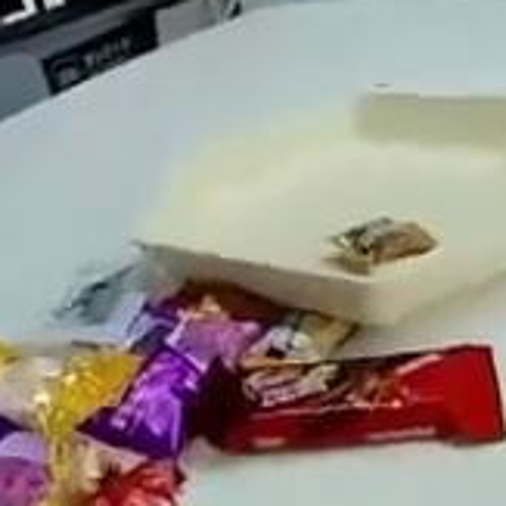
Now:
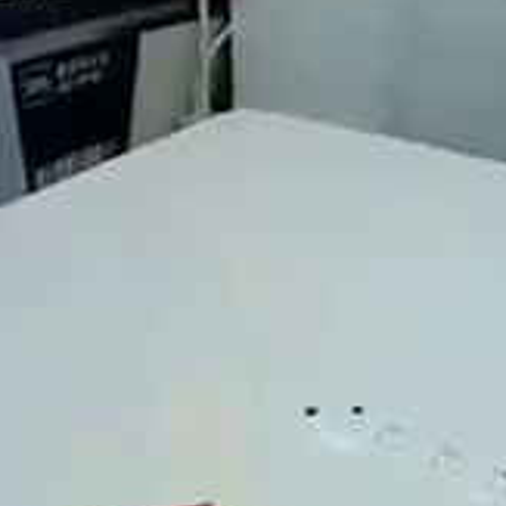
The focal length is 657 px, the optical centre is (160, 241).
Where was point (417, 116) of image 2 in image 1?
out of view
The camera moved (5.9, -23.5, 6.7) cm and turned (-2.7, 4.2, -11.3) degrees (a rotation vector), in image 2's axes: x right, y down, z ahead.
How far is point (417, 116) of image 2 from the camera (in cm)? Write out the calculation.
In image 1: out of view, so can't triangulate
Estimated depth: about 105.5 cm
